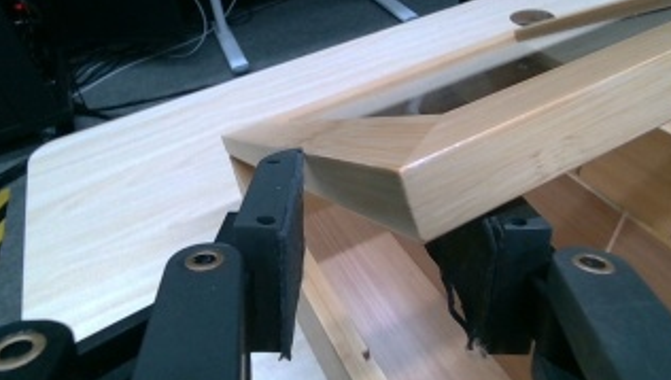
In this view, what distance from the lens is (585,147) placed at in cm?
8.9

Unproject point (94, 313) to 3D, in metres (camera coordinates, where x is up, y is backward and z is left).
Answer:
(-0.078, -0.296, 0.154)

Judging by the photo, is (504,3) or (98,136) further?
(504,3)

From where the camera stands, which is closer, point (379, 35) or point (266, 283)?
point (266, 283)

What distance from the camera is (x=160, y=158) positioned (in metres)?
0.41

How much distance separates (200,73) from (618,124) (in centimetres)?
190.7

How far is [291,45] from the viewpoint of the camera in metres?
1.93

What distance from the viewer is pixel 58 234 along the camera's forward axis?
351mm

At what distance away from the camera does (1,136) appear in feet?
4.83

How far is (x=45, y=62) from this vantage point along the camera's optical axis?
1.64 meters

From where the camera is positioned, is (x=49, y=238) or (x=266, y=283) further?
(x=49, y=238)

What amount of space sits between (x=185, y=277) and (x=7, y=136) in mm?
1772

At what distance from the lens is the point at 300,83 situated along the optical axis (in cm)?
47.3

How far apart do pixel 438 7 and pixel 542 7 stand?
5.415 ft

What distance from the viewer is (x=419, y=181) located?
0.256ft

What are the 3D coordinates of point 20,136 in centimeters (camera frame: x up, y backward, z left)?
(17.7, -150.8, 105.0)

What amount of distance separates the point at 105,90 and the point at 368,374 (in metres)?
1.96

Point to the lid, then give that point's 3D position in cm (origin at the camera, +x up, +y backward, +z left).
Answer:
[572, 124], at (1.2, -8.6, -4.5)
